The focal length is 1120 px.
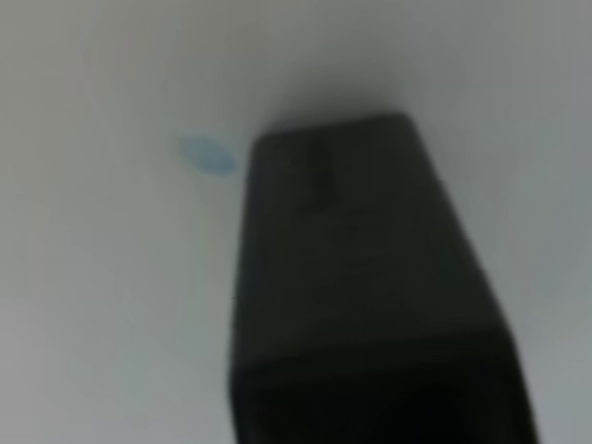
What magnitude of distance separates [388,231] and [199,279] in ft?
0.260

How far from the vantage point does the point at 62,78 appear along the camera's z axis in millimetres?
216

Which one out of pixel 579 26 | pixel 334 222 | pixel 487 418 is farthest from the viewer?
pixel 579 26

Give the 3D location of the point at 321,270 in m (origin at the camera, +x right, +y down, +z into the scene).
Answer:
(0.003, 0.006, 0.150)

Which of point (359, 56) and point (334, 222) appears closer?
point (334, 222)

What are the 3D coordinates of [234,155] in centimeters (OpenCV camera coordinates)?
(-1.2, -1.3, 22.2)

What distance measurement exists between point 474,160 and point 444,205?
0.179 feet

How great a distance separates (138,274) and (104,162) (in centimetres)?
2.4

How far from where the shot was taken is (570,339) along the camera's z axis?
238 millimetres

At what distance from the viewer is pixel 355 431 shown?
12.6cm

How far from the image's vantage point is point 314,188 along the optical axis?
7.19 inches

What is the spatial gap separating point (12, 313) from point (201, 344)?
0.124ft

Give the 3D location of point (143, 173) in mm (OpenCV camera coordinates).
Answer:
(-29, -9, 223)

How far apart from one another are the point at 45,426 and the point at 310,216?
101 mm

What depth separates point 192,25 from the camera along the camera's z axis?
212 mm

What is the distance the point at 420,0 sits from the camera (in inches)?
8.33

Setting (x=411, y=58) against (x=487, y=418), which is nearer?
(x=487, y=418)

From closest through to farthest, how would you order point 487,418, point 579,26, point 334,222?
point 487,418
point 334,222
point 579,26

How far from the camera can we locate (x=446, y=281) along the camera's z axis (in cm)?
14.1

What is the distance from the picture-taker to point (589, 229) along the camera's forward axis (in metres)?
0.229

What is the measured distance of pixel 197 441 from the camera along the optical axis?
245 millimetres

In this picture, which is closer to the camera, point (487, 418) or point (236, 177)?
point (487, 418)

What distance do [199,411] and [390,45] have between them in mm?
88
